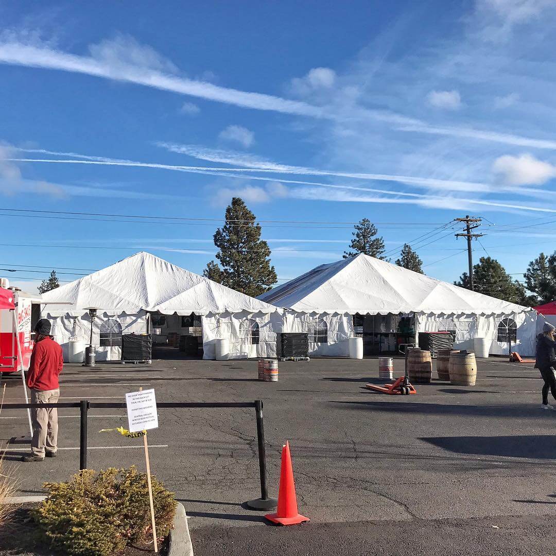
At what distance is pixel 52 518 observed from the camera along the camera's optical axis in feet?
15.3

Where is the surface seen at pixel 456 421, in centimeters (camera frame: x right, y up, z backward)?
(340, -274, -1095)

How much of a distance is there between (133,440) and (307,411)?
4.01m

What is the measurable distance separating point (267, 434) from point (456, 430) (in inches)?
131

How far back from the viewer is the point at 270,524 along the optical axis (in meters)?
5.52

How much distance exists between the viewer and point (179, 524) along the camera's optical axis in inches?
207

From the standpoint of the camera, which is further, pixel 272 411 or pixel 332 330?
pixel 332 330

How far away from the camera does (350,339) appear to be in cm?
2898

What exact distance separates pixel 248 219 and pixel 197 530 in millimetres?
60754

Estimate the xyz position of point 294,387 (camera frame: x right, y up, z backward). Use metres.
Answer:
(0.46, -3.13, -16.42)

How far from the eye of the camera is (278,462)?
788 cm

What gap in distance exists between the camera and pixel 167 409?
12.4 meters

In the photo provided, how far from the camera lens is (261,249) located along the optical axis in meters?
65.3

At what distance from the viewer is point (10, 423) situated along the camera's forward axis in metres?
10.6

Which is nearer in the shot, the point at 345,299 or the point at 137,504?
the point at 137,504

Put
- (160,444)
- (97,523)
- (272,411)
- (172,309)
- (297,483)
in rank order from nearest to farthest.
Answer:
(97,523)
(297,483)
(160,444)
(272,411)
(172,309)

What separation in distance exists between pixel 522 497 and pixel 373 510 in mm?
1775

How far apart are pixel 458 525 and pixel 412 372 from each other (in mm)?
12318

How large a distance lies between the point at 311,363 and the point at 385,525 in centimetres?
2053

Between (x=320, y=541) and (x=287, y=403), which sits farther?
(x=287, y=403)

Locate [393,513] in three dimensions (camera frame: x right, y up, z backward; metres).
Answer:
(1.17, -2.39, -5.81)

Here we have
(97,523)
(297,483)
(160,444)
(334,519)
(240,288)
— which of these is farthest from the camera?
(240,288)

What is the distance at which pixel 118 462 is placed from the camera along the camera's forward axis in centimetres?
775
